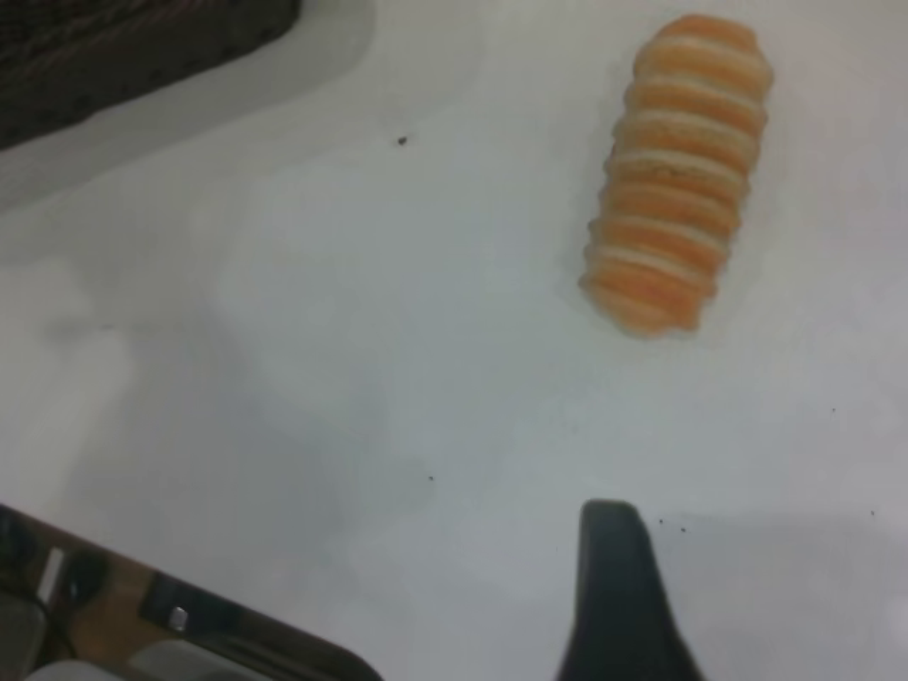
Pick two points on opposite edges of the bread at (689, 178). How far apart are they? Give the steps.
True size: about 6.3 cm
Edges: (608, 157), (748, 194)
Size in pixels = sqrt((748 - 608)^2 + (194 - 157)^2) = 145 px
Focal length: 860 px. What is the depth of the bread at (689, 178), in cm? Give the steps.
Depth = focal length * true size / size in pixels = 860 * 6.3 / 145 = 37.4 cm
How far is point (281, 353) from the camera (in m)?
0.438
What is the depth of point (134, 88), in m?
0.476
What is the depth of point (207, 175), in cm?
47.0
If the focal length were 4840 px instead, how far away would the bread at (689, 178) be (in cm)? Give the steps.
Depth = focal length * true size / size in pixels = 4840 * 6.3 / 145 = 210.3 cm
